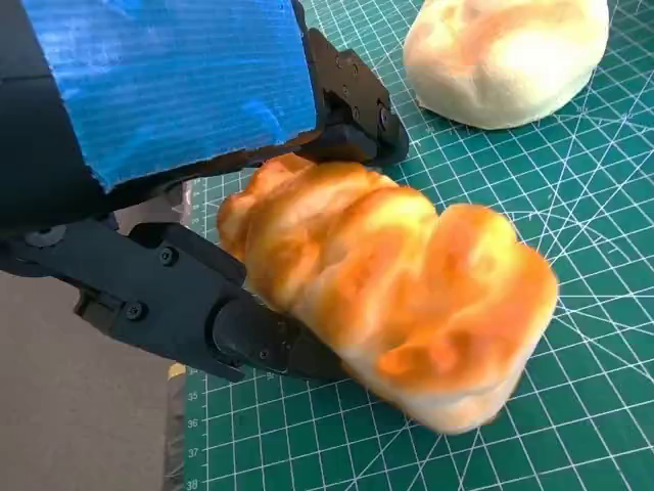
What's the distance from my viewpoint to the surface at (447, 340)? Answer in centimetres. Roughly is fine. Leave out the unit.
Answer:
9
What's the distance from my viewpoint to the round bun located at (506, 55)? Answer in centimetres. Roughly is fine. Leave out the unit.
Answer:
15
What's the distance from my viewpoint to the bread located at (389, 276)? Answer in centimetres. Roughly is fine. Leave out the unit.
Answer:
10
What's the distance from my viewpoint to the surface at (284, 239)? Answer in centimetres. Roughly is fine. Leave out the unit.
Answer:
12
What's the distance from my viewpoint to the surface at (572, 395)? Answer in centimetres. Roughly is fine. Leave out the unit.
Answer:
11
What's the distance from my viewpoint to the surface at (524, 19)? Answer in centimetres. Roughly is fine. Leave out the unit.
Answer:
14
